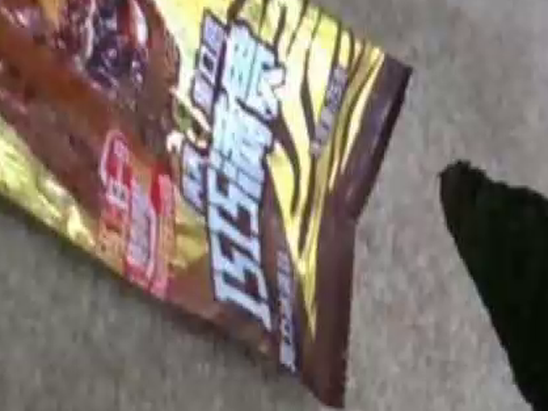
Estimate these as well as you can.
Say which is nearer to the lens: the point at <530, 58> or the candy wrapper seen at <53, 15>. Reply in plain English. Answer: the candy wrapper seen at <53, 15>
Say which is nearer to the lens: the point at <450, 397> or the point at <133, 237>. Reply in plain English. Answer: the point at <133, 237>
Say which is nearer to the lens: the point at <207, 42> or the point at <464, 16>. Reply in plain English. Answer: the point at <207, 42>
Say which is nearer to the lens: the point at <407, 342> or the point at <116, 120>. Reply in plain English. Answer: the point at <116, 120>
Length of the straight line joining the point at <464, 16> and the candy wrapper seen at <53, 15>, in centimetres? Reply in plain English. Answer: They're about 18.7 centimeters apart.
